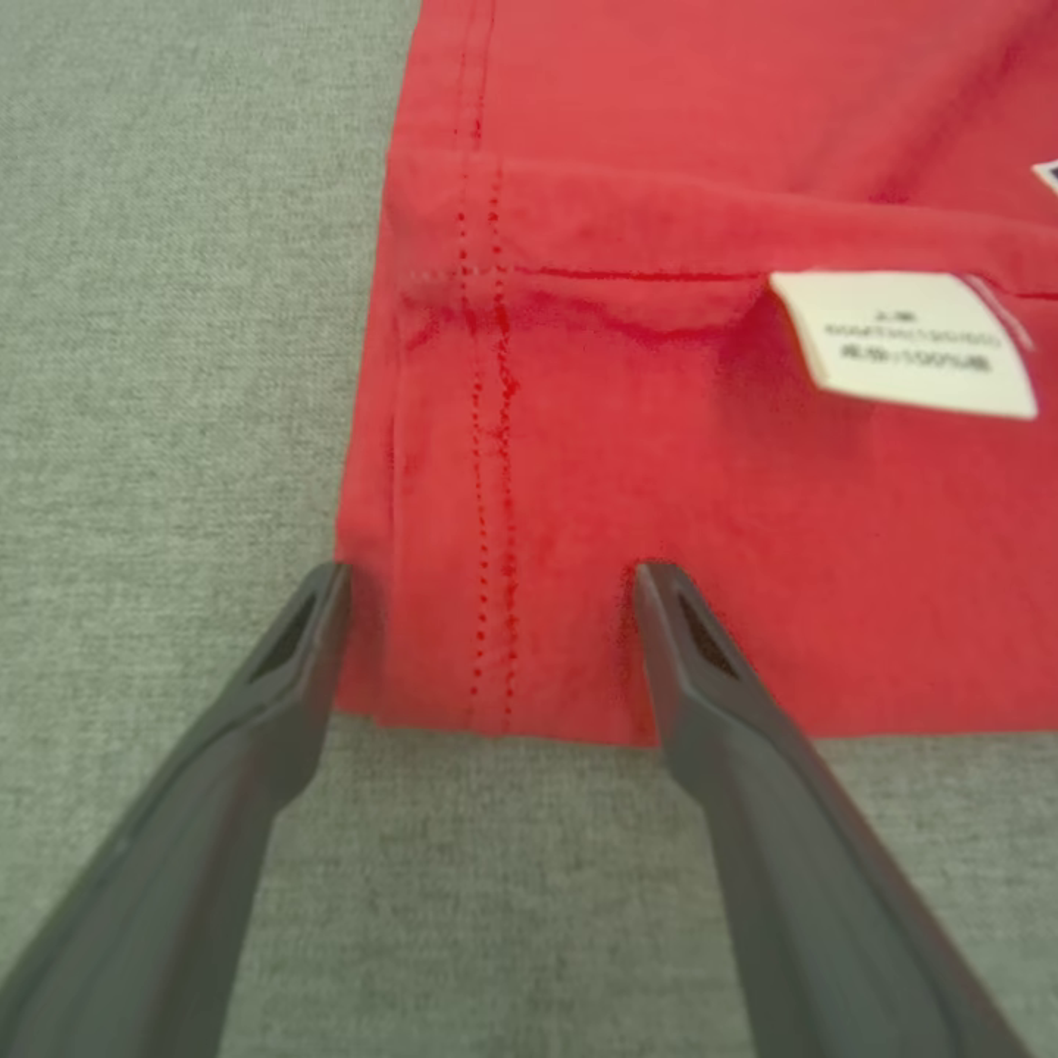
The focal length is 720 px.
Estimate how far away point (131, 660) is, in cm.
10.4
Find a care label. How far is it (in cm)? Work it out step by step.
Position in the image: (908, 341)
Edge pixels: (793, 325), (1018, 350)
Span in pixels = √((1018 − 793)² + (350 − 325)²) = 226 px
Physical span ≈ 2.6 cm
Distance from the camera = focal length × physical span ÷ span in pixels = 720 × 2.6 ÷ 226 = 8.3 cm
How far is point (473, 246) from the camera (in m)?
0.110
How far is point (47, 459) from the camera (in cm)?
11.8
